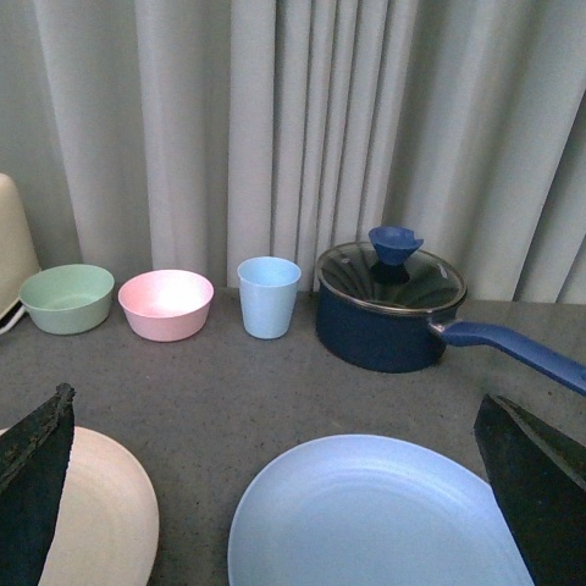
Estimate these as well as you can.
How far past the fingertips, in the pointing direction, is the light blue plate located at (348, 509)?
6.9 inches
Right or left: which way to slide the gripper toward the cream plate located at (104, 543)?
left
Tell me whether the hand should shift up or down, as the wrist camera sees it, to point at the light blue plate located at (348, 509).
down
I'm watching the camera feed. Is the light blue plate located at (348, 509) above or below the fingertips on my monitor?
below
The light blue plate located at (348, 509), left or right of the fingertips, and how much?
right by 3.4 inches
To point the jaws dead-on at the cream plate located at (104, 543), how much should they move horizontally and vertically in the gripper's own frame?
left by 4.0 inches, then down by 10.3 inches
